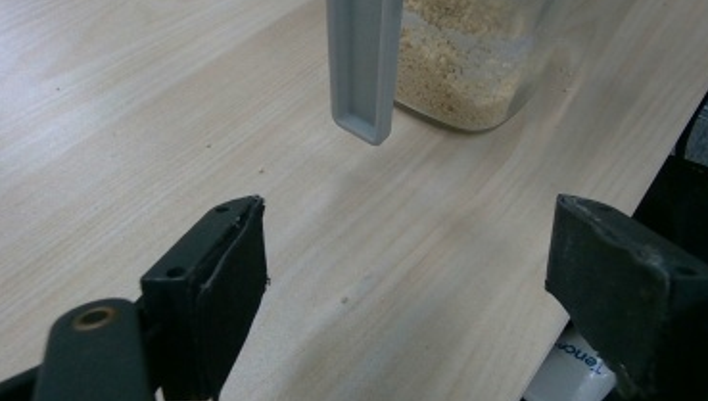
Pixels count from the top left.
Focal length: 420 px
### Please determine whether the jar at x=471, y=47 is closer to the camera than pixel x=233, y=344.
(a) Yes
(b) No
(b)

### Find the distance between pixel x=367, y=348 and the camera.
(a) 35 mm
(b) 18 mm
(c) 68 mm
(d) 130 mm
(d)

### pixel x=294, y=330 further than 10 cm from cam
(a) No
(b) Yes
(b)

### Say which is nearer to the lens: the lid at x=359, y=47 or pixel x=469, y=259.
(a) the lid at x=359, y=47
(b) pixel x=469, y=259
(a)

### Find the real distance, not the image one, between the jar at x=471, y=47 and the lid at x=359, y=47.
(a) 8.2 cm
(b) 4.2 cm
(b)

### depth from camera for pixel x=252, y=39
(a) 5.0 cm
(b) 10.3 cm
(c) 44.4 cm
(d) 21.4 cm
(d)

